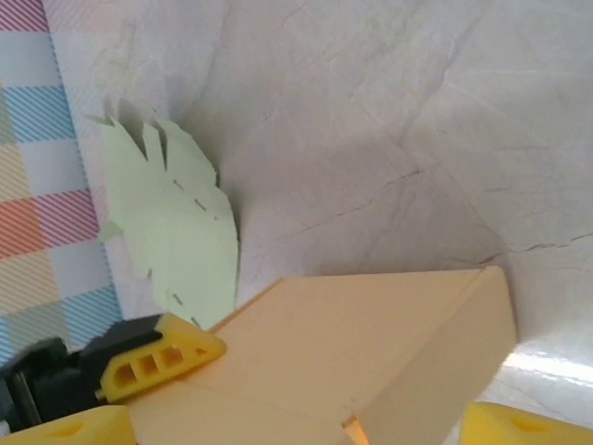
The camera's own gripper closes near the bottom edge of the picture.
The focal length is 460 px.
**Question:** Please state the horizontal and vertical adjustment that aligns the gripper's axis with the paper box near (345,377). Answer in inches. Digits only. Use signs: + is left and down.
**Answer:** [-0.7, 1.5]

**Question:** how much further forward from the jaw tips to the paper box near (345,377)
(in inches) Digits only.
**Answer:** 2.3

